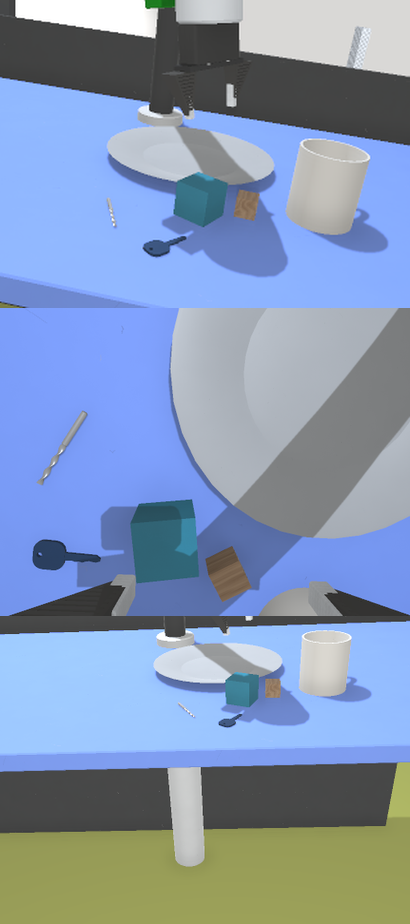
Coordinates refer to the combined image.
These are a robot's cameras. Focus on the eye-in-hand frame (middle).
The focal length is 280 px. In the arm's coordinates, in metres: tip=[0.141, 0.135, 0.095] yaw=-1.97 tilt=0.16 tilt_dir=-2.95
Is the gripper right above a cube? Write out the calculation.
Cube: pixel (164, 541)
Where the gripper would land: (199, 501)
Offset right in the picture ≈ -0.026 m
Offset up in the picture ≈ -0.014 m
Picture right, in the arm's axes = (cos(yaw), sin(yaw)) = (cos(-1.97), sin(-1.97)) = (-0.389, -0.921)
Picture up, in the arm's axes = (-sin(yaw), cos(yaw)) = (0.921, -0.389)
Move = offset right × picture right + offset up × picture up = -0.026 × (-0.389, -0.921) + (-0.014) × (0.921, -0.389) = (-0.003, 0.029) m
Target = tip + move = (0.141, 0.135) + (-0.003, 0.029) = (0.138, 0.164) m
Distance to move = √((-0.003)² + 0.029²) = 0.029 m
Lined up (within 0.02 m)? 0.029 ≥ 0.02, so no
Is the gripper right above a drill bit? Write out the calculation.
Drill bit: pixel (63, 445)
Where the gripper would land: (199, 501)
Offset right in the picture ≈ -0.103 m
Offset up in the picture ≈ 0.043 m
Picture right, in the arm's axes = (cos(yaw), sin(yaw)) = (cos(-1.97), sin(-1.97)) = (-0.389, -0.921)
Picture up, in the arm's axes = (-sin(yaw), cos(yaw)) = (0.921, -0.389)
Move = offset right × picture right + offset up × picture up = -0.103 × (-0.389, -0.921) + 0.043 × (0.921, -0.389) = (0.080, 0.078) m
Target = tip + move = (0.141, 0.135) + (0.080, 0.078) = (0.221, 0.213) m
Distance to move = √(0.080² + 0.078²) = 0.112 m
Lined up (within 0.02 m)? 0.112 ≥ 0.02, so no
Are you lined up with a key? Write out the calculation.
Key: pixel (57, 555)
Where the gripper would land: (199, 501)
Offset right in the picture ≈ -0.111 m
Offset up in the picture ≈ -0.043 m
Picture right, in the arm's axes = (cos(yaw), sin(yaw)) = (cos(-1.97), sin(-1.97)) = (-0.389, -0.921)
Picture up, in the arm's axes = (-sin(yaw), cos(yaw)) = (0.921, -0.389)
Move = offset right × picture right + offset up × picture up = -0.111 × (-0.389, -0.921) + (-0.043) × (0.921, -0.389) = (0.004, 0.119) m
Target = tip + move = (0.141, 0.135) + (0.004, 0.119) = (0.145, 0.254) m
Distance to move = √(0.004² + 0.119²) = 0.119 m
Lined up (within 0.02 m)? 0.119 ≥ 0.02, so no
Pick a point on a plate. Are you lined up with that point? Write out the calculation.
Plate: pixel (298, 413)
Where the gripper would land: (199, 501)
Offset right in the picture ≈ 0.074 m
Offset up in the picture ≈ 0.074 m
Picture right, in the arm's axes = (cos(yaw), sin(yaw)) = (cos(-1.97), sin(-1.97)) = (-0.389, -0.921)
Picture up, in the arm's axes = (-sin(yaw), cos(yaw)) = (0.921, -0.389)
Move = offset right × picture right + offset up × picture up = 0.074 × (-0.389, -0.921) + 0.074 × (0.921, -0.389) = (0.039, -0.097) m
Target = tip + move = (0.141, 0.135) + (0.039, -0.097) = (0.180, 0.038) m
Distance to move = √(0.039² + (-0.097)²) = 0.105 m
Lined up (within 0.02 m)? 0.105 ≥ 0.02, so no
